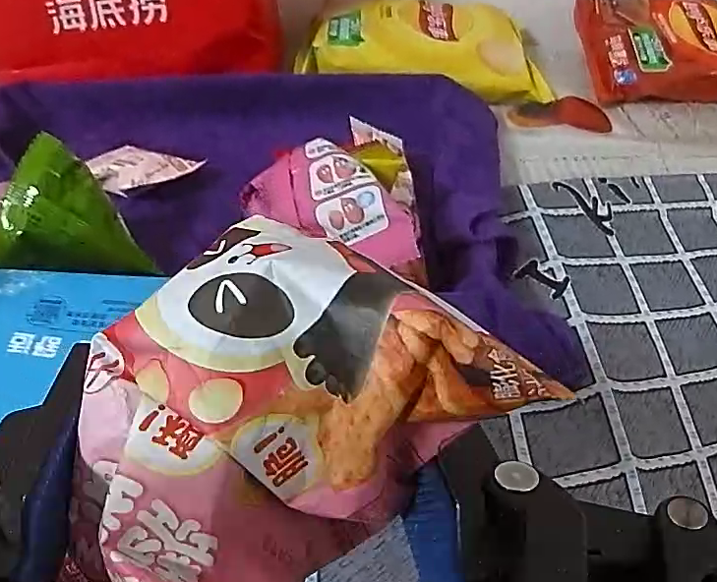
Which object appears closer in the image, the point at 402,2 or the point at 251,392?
the point at 251,392

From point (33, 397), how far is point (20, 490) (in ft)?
0.43

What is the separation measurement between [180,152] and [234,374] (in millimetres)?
330

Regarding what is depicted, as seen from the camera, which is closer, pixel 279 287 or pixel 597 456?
pixel 279 287

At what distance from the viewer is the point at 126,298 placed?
21.3 cm

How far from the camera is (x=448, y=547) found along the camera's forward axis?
0.07 metres

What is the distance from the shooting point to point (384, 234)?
0.748ft

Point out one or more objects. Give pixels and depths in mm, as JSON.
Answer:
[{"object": "big pink snack bag", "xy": [229, 479], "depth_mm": 75}, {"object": "yellow chip bag", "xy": [415, 36], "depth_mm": 414}, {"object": "orange chip bag", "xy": [671, 47], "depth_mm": 422}]

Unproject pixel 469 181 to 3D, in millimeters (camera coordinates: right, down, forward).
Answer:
(58, -54, 304)

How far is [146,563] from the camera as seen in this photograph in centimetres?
6.9

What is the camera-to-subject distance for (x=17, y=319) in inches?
8.03

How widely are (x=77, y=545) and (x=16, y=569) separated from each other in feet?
0.05

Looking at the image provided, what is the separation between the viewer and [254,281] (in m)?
0.08

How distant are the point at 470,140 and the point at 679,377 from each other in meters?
0.17

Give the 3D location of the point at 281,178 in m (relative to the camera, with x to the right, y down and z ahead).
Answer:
(-0.033, -0.048, 0.256)

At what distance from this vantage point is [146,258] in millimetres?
294

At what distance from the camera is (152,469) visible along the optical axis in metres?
0.07

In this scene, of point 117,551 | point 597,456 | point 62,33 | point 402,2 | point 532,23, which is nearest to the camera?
point 117,551
